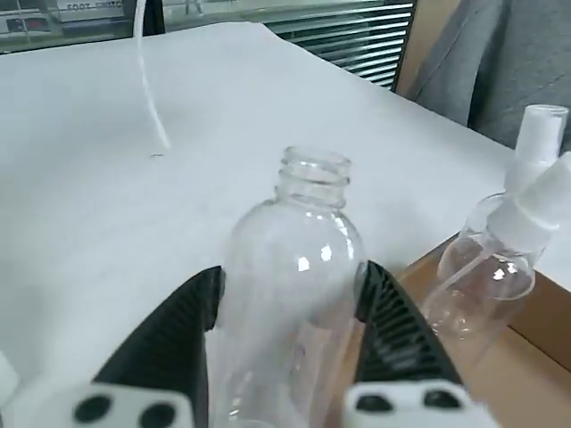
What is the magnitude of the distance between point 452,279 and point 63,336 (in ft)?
0.728

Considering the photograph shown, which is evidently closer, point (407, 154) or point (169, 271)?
point (169, 271)

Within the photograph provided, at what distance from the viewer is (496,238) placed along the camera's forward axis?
0.593ft

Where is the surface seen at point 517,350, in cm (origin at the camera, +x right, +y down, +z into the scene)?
(14.7, 9.0, 26.7)

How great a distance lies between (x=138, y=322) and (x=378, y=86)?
0.459m

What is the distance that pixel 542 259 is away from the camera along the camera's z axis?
341 mm

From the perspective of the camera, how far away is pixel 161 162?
374mm

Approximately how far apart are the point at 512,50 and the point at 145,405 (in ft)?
1.632

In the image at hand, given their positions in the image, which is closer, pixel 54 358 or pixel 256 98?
pixel 54 358

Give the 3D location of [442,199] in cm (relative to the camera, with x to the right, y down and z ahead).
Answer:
(14.2, -1.4, 38.6)

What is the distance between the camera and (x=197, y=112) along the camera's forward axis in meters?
0.452

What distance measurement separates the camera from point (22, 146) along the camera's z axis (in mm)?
367

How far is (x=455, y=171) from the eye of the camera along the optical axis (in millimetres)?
426

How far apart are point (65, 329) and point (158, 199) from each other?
0.127m

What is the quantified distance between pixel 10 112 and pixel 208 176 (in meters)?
0.223

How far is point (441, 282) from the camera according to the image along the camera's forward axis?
21.9 cm

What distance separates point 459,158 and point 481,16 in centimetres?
15.9

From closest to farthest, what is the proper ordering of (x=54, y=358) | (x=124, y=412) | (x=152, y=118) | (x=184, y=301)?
(x=124, y=412) → (x=184, y=301) → (x=54, y=358) → (x=152, y=118)

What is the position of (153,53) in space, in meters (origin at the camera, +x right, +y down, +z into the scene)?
(-0.197, -0.225, 0.562)

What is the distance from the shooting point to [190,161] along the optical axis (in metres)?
0.379

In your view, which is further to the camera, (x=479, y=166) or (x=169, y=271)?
(x=479, y=166)

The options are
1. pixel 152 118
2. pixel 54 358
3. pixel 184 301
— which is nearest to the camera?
pixel 184 301

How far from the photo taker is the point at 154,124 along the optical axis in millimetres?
422
